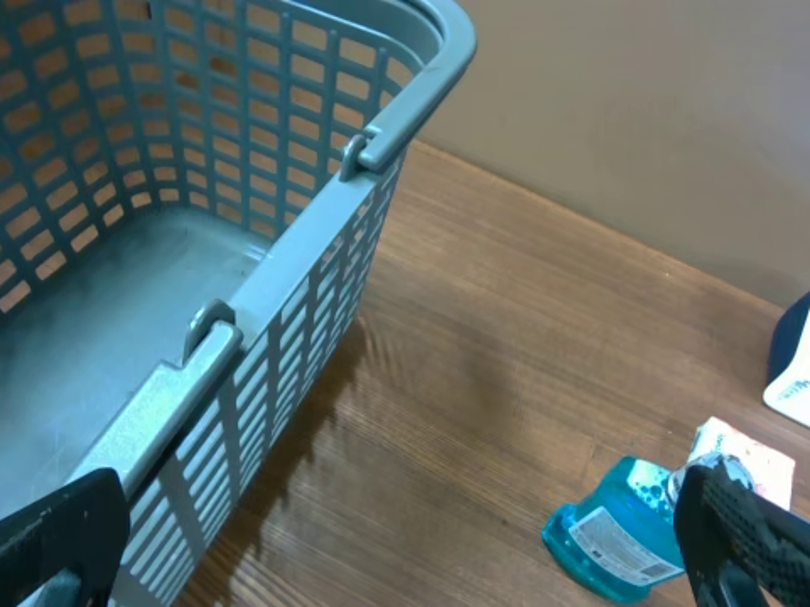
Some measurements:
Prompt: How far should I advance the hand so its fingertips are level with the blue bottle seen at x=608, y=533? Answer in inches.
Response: ~6.9 in

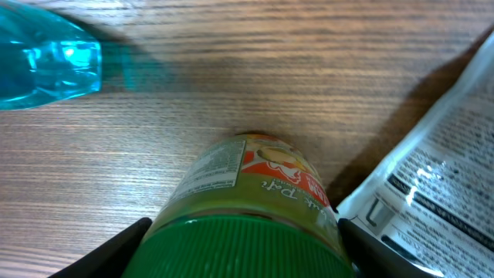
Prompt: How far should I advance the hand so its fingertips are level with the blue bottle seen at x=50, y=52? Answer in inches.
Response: ~0.8 in

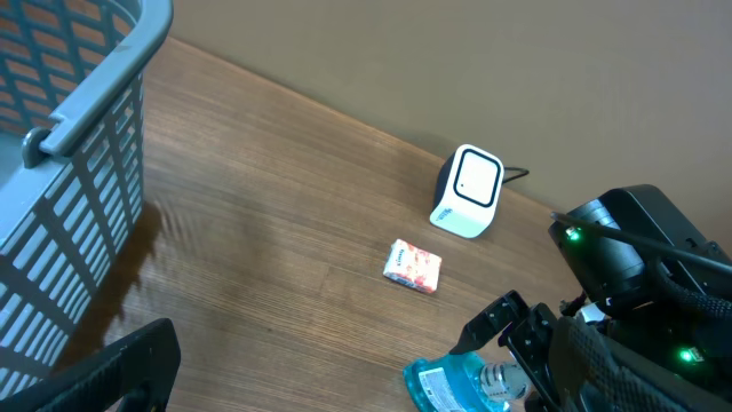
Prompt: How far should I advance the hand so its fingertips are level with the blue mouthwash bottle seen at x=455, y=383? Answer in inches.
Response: ~7.0 in

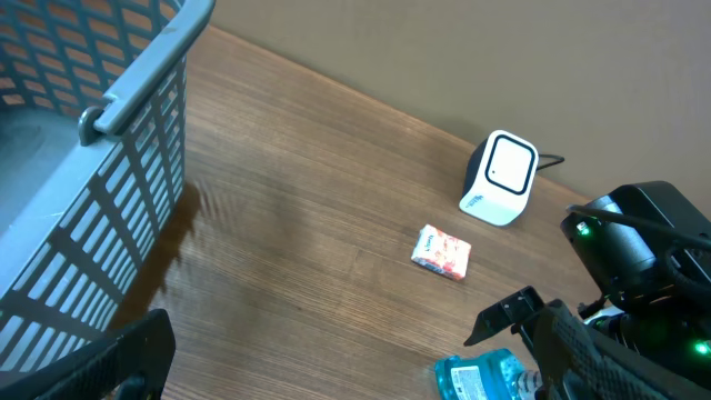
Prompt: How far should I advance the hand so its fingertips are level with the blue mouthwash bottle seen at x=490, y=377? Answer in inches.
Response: ~6.4 in

